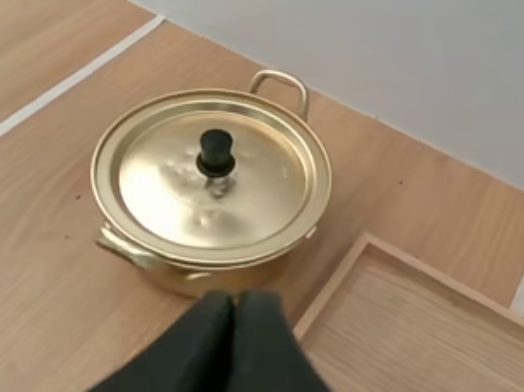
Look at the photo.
the on-screen vertical direction for getting the lid to the wooden tray located at (x=453, y=377) is down
compared to the wooden tray located at (x=453, y=377), the lid is more to the left in this shot.
